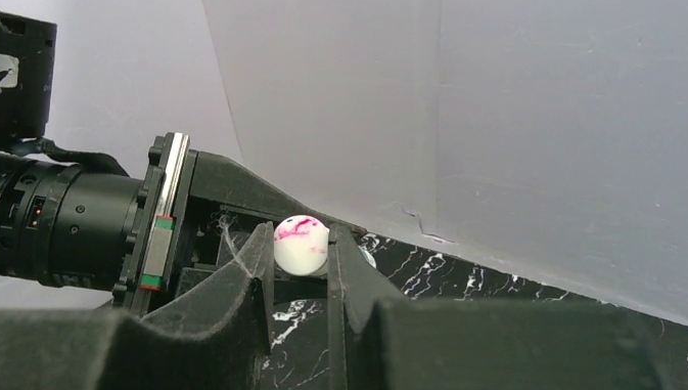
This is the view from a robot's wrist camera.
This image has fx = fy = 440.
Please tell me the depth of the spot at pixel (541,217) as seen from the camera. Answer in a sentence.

Relative to the camera, the spot at pixel (541,217) sits at a depth of 21.8 inches.

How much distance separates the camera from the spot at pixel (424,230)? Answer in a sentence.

The distance between the lens and the spot at pixel (424,230) is 26.6 inches.

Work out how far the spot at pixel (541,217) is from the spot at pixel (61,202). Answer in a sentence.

The spot at pixel (61,202) lies at a distance from the spot at pixel (541,217) of about 20.4 inches.

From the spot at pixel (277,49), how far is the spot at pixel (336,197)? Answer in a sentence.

The distance from the spot at pixel (277,49) to the spot at pixel (336,197) is 10.2 inches.

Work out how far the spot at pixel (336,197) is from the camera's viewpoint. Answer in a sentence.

The estimated depth of the spot at pixel (336,197) from the camera is 29.9 inches.

